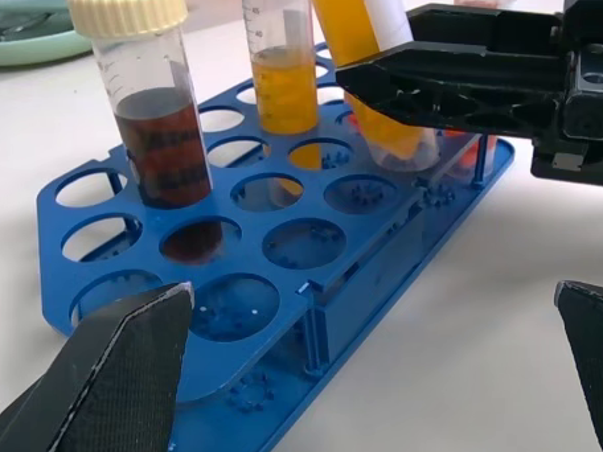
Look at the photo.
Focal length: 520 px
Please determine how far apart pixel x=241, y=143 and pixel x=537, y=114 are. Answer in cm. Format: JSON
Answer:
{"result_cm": 13}
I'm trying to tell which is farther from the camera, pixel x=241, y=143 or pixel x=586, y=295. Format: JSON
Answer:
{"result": "pixel x=241, y=143"}
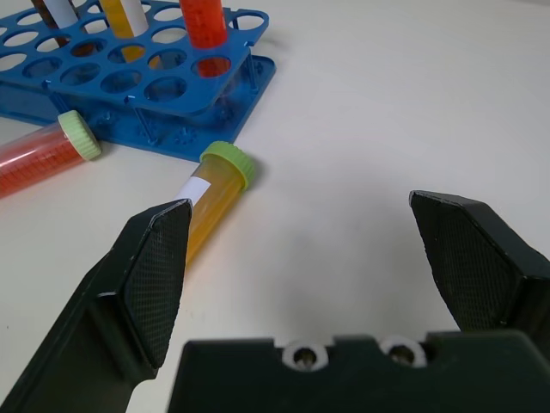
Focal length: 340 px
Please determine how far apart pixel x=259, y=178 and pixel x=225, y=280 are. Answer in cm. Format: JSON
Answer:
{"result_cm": 8}
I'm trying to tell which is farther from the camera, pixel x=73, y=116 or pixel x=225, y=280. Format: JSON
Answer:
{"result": "pixel x=73, y=116"}
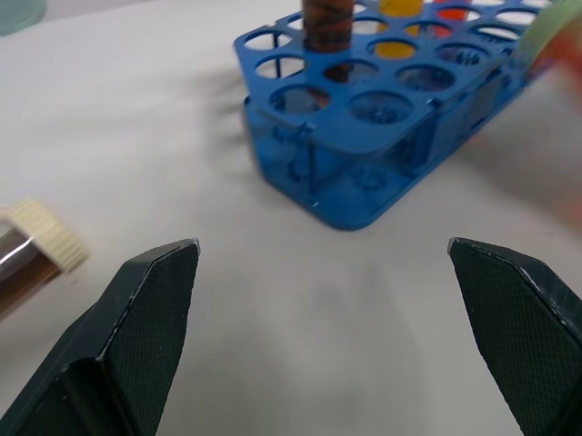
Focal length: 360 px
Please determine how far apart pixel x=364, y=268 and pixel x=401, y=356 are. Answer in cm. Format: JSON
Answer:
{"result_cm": 4}
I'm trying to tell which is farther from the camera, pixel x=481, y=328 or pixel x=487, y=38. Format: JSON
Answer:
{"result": "pixel x=487, y=38"}
